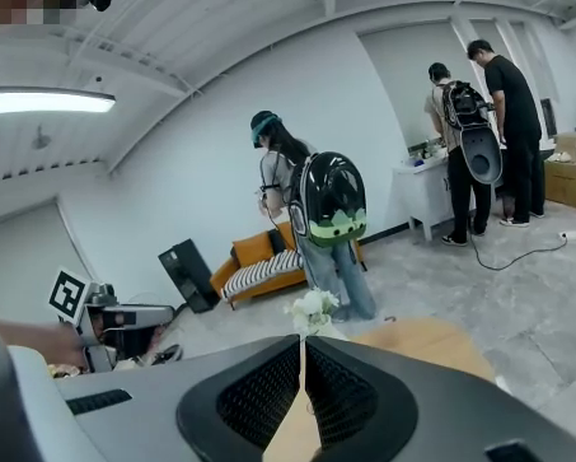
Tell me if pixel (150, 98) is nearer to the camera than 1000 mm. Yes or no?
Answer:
no
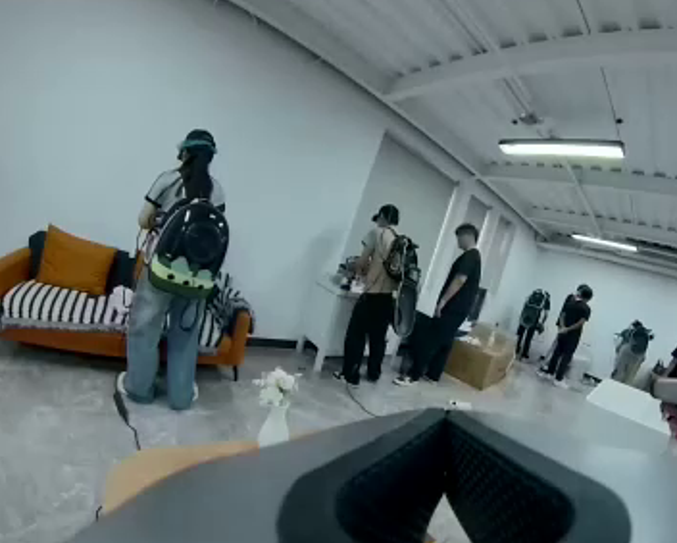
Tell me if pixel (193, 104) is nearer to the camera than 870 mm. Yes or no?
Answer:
no
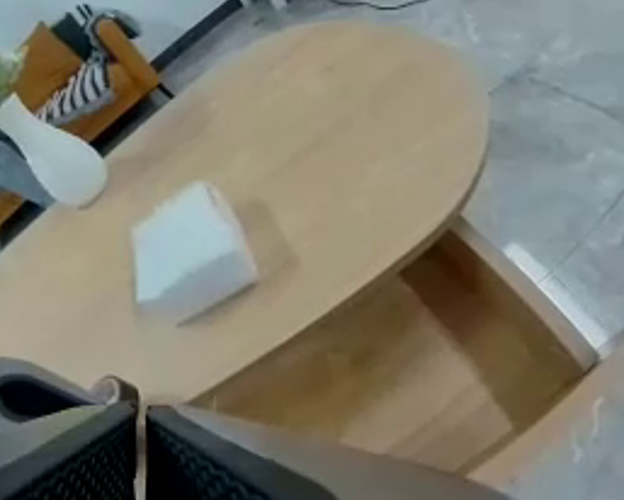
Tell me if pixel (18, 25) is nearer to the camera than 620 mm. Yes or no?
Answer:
no
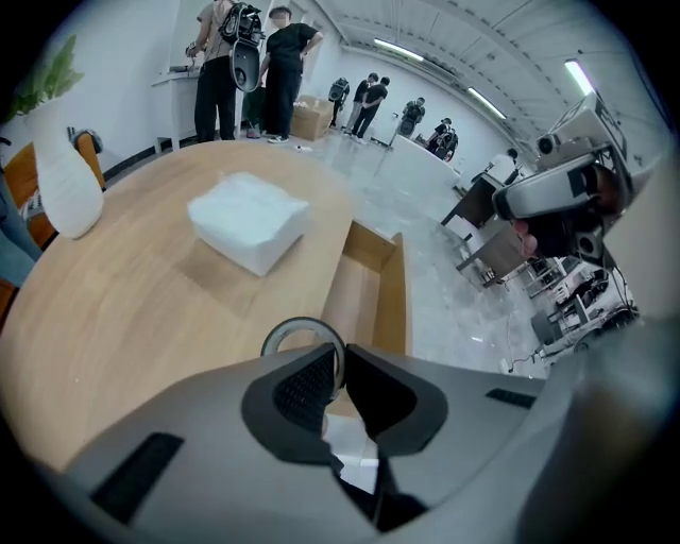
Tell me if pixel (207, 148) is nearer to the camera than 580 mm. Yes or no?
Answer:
yes
